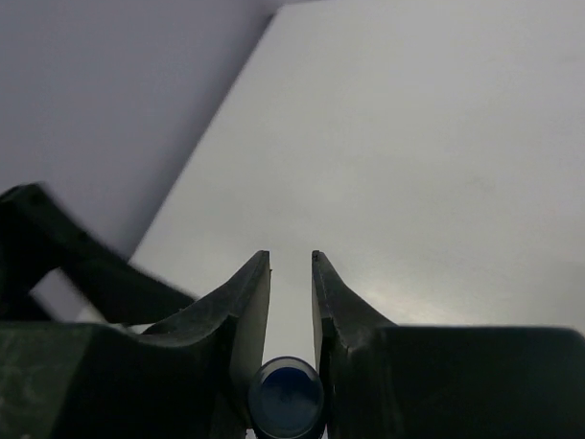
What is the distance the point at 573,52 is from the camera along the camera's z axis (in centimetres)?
39.6

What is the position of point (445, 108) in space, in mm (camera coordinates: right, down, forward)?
(191, -138, 459)

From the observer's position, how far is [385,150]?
1.596 ft

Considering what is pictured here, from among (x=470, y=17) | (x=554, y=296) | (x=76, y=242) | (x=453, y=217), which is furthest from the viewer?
(x=470, y=17)

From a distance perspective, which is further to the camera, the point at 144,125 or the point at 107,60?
the point at 144,125

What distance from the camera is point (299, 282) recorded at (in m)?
0.11

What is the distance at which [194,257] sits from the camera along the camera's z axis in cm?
61.8

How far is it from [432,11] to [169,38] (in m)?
0.48

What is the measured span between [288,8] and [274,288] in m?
0.83

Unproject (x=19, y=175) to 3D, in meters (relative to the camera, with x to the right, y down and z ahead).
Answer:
(-0.440, -0.070, 0.614)

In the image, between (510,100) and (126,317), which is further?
(510,100)

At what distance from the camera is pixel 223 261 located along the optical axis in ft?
1.89

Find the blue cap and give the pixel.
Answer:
(288, 401)

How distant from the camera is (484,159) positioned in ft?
1.33

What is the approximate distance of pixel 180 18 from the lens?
0.72 m

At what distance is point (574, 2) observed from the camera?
0.42 m

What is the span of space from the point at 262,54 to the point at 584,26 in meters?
0.55

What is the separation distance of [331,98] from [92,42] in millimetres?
416
